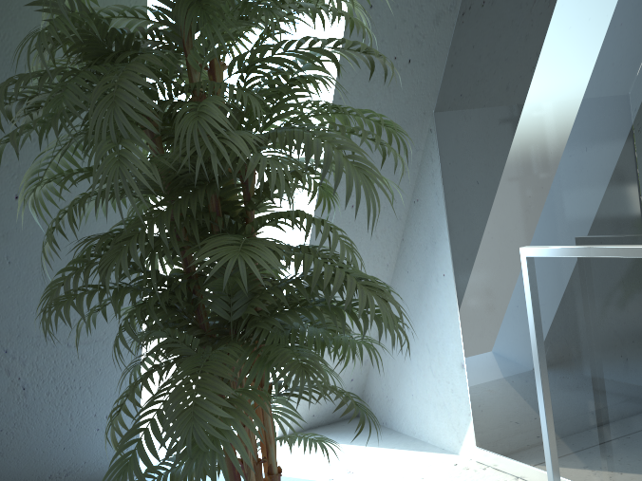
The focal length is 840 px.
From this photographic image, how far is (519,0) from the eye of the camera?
2.66 metres

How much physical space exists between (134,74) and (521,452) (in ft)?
6.73

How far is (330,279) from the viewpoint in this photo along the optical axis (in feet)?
5.34

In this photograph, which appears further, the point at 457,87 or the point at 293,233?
the point at 293,233

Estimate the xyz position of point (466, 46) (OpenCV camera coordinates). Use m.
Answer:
(0.51, -0.68, 2.94)

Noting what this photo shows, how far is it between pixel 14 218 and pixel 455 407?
1.80 m

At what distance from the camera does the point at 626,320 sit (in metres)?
2.44

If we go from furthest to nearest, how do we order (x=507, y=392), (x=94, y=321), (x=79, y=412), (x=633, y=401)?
(x=79, y=412) → (x=507, y=392) → (x=633, y=401) → (x=94, y=321)

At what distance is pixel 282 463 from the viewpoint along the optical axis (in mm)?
3592

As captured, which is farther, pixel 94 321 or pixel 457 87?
pixel 457 87

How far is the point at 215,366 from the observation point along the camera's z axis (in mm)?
1618

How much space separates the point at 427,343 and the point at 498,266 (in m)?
0.64

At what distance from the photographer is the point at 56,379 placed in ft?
10.5

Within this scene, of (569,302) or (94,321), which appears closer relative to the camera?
(94,321)

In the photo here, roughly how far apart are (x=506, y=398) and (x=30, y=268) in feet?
5.65

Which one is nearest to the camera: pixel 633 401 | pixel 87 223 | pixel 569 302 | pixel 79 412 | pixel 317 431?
pixel 633 401

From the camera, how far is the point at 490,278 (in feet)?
9.88

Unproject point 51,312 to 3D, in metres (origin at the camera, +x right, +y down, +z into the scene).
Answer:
(-0.54, 0.15, 1.71)

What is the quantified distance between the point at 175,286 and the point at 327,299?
1.19ft

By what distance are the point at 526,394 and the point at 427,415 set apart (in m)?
0.72

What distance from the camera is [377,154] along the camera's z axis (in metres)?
3.20

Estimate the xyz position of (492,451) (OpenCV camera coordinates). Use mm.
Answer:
(648, 797, 3157)

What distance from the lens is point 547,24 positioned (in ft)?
8.40
